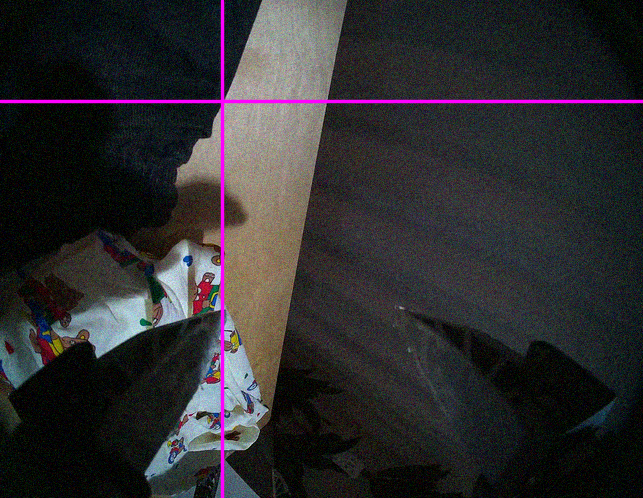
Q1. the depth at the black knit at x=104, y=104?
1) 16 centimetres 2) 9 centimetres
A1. 2)

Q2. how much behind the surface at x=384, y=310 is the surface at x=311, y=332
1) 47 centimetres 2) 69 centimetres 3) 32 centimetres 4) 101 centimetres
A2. 3)

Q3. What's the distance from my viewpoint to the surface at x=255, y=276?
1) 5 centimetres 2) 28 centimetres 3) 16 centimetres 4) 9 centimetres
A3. 2)

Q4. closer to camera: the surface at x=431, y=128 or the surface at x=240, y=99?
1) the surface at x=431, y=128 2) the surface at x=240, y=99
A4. 2)

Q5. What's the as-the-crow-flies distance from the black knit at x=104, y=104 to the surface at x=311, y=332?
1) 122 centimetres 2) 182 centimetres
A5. 1)

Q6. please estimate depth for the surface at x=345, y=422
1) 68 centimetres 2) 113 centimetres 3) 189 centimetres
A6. 2)

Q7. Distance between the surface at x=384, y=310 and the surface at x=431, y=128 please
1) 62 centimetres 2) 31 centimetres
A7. 1)

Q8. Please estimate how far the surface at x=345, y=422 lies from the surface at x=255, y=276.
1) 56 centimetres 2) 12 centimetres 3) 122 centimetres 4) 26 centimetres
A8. 3)

